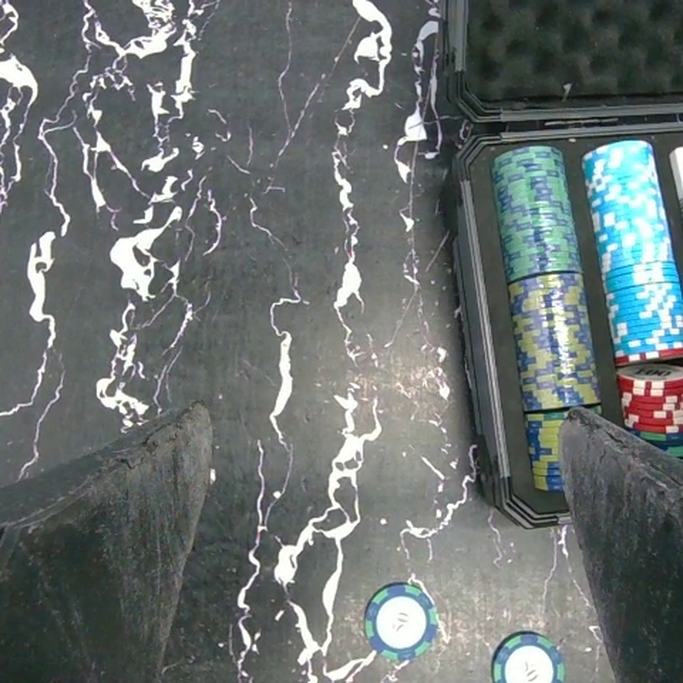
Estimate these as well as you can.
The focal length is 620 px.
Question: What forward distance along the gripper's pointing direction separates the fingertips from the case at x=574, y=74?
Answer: Approximately 25.4 centimeters.

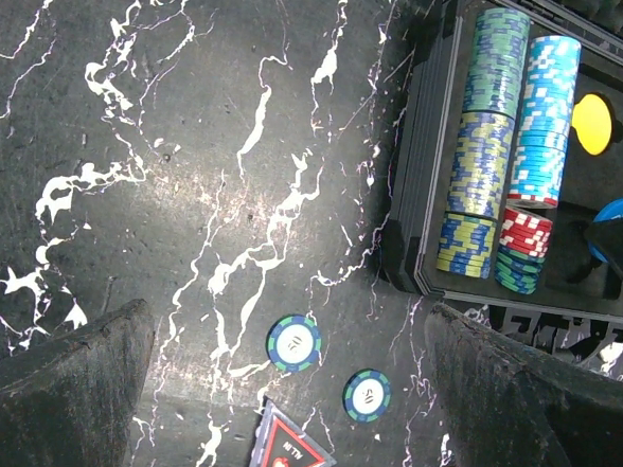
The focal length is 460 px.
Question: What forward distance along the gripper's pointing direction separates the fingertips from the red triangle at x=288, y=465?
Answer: Approximately 1.0 centimeters.

